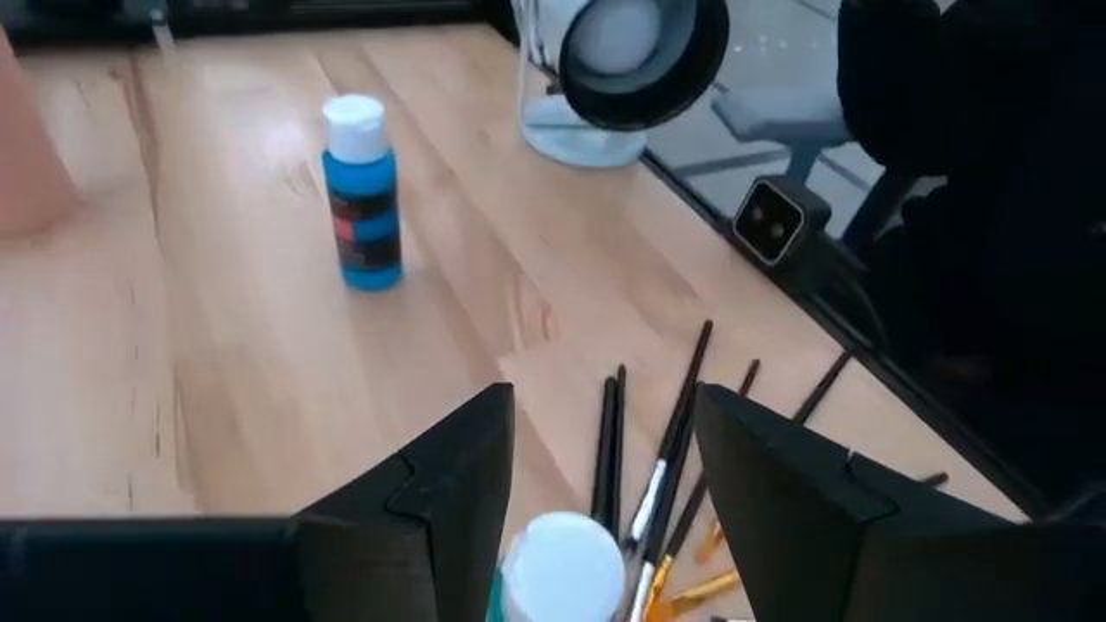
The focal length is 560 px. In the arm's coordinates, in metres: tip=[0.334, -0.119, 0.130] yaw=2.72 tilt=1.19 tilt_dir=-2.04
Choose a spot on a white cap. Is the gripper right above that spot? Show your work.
White cap: at (562, 571)
Spot straight below the gripper: (584, 502)
Gap right in the picture ≈ -0.006 m
Gap up in the picture ≈ -0.017 m
Picture right, in the arm's axes = (cos(yaw), sin(yaw)) = (cos(2.72), sin(2.72)) = (-0.912, 0.409)
Picture up, in the arm's axes = (-sin(yaw), cos(yaw)) = (-0.409, -0.912)
Move = gap right × picture right + gap up × picture up = -0.006 × (-0.912, 0.409) + (-0.017) × (-0.409, -0.912) = (0.012, 0.013) m
Target = tip + move = (0.334, -0.119) + (0.012, 0.013) = (0.346, -0.106) m
Length of the move = √(0.012² + 0.013²) = 0.018 m
Lined up (within 0.02 m)? 0.018 < 0.02, so yes
